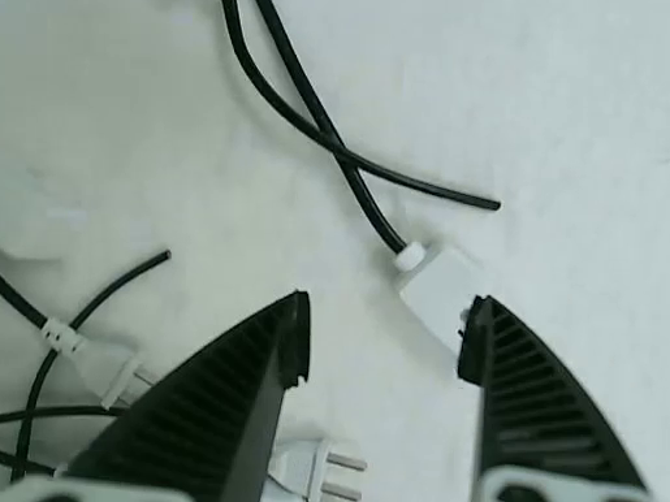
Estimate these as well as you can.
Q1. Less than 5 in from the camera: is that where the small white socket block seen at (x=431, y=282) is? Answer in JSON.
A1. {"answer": false}

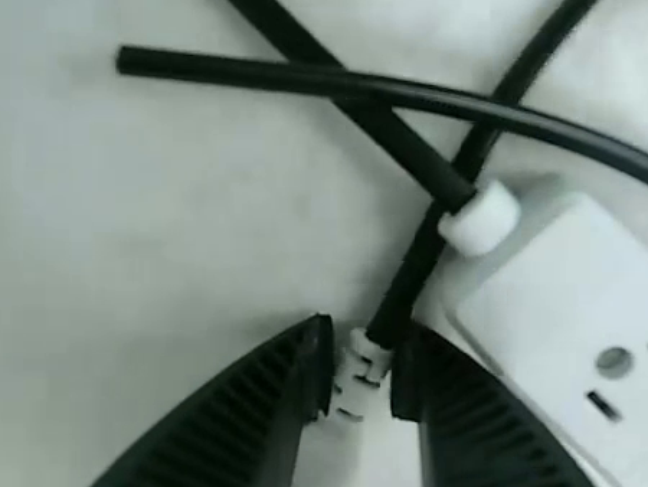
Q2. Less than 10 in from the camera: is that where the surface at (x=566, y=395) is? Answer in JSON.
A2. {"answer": true}

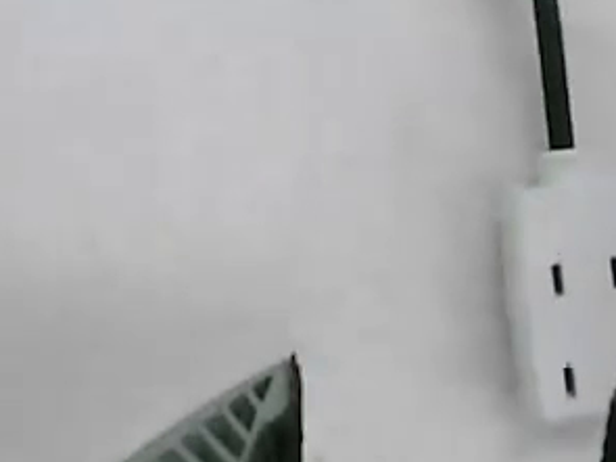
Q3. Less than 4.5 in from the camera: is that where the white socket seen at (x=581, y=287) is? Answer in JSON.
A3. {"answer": false}

